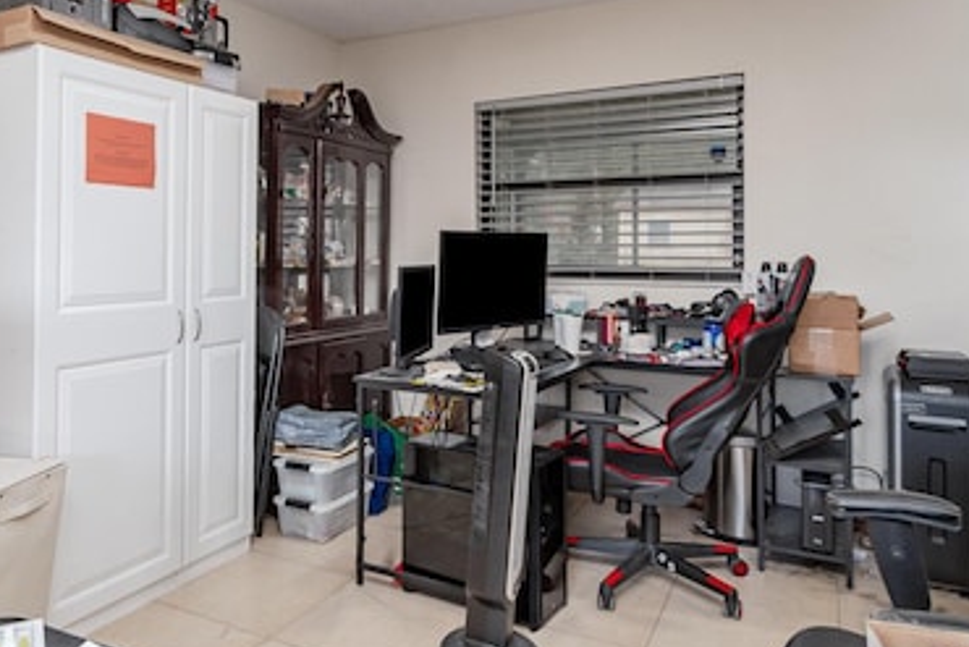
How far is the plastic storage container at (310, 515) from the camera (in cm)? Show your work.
Edges: (276, 520), (354, 517)
True span ≈ 34.5 cm
Span in pixels = √((354 - 276)² + (520 - 517)²) = 78 px
Focal length ≈ 750 px
Distance from the camera = focal length × true span / span in pixels = 750 × 34.5 / 78 = 331.7 cm
